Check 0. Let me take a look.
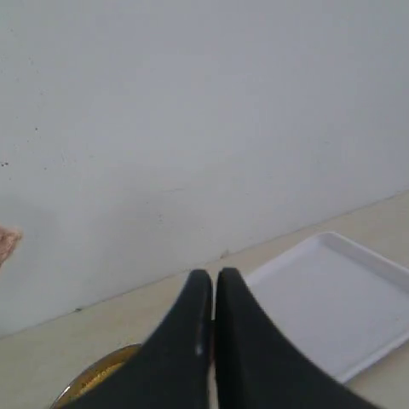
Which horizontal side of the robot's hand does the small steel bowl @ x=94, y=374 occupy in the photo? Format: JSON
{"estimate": "left"}

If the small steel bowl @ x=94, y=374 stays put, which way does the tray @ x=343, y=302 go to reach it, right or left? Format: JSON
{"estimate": "left"}

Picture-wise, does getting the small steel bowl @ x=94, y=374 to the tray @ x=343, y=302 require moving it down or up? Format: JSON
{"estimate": "up"}

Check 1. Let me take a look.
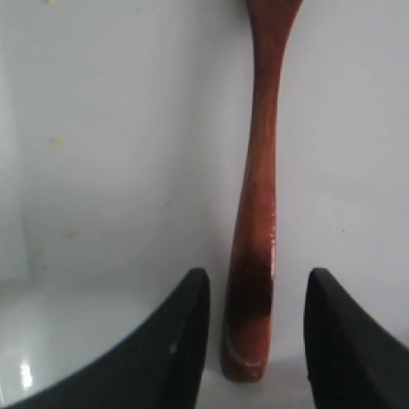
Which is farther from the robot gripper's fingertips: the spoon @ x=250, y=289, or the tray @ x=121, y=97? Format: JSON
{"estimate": "tray"}

